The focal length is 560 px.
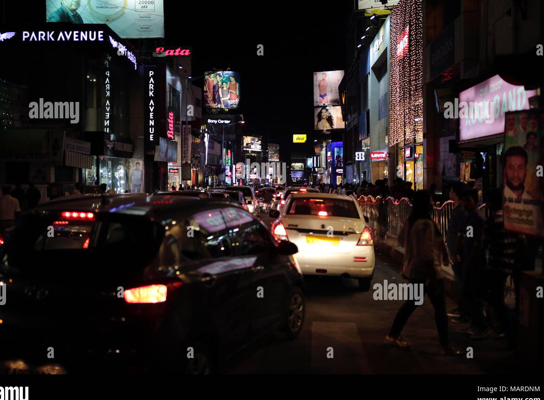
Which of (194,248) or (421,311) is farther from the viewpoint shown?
(421,311)

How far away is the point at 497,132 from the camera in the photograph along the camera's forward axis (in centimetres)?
1573

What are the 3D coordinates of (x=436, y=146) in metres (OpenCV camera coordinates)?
(7.72, -2.51, 26.24)

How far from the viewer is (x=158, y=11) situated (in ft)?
147

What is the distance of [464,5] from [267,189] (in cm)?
1949

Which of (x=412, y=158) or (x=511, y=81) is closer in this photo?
(x=511, y=81)

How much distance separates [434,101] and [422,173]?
4.24 meters

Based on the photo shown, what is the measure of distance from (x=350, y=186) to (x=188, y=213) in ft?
109

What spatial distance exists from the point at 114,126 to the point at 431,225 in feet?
117

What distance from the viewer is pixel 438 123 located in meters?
26.1

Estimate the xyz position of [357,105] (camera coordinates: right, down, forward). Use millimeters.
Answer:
(9147, -10127, 59703)

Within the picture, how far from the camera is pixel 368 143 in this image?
49.8 meters

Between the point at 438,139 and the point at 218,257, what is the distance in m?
23.1

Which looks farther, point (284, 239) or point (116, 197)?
point (284, 239)

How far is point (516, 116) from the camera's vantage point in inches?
258

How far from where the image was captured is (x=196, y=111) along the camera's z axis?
7828 centimetres

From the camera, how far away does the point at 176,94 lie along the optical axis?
5731 cm

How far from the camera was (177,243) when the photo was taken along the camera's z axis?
14.3 ft

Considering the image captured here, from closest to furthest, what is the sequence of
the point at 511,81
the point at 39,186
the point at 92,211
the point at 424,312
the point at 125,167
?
the point at 92,211, the point at 511,81, the point at 424,312, the point at 39,186, the point at 125,167

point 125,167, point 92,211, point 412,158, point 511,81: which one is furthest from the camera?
point 125,167

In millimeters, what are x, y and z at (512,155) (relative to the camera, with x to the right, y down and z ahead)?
(2816, -519, 6584)

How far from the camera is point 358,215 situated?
10626 mm

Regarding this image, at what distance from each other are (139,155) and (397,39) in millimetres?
21457
